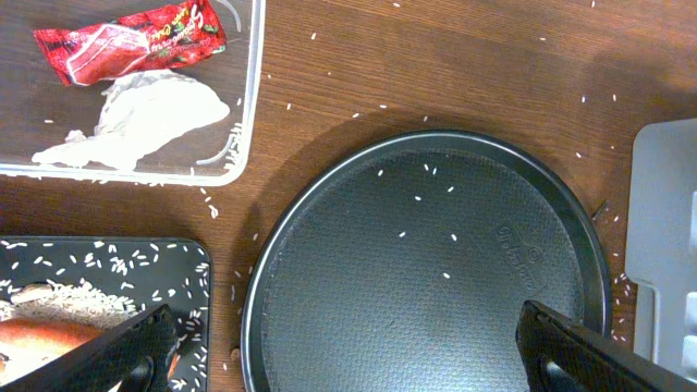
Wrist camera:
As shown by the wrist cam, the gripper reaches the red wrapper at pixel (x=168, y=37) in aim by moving up.
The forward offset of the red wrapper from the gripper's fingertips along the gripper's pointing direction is 23.9 centimeters.
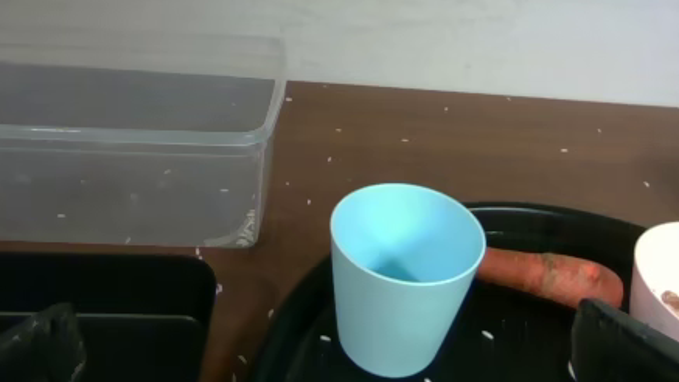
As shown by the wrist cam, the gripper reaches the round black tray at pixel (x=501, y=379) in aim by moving down.
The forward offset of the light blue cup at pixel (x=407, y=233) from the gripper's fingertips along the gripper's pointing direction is 16.5 centimeters.
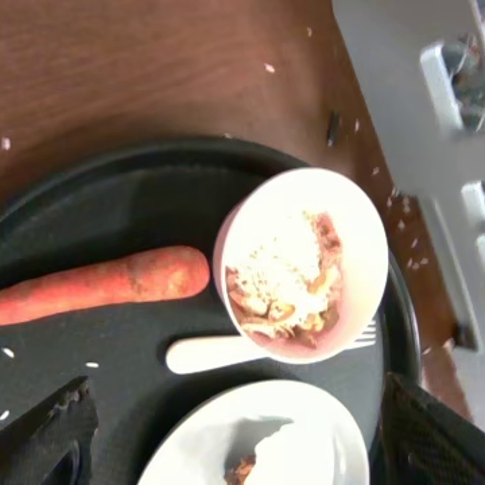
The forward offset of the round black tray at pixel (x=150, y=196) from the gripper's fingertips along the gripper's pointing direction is 18.9 centimeters.
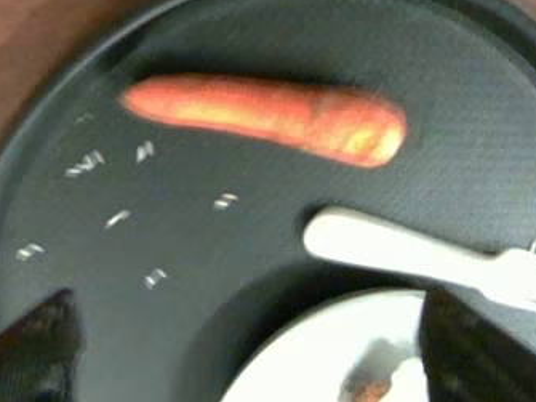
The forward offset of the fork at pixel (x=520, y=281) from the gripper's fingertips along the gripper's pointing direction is 16.0 centimeters.
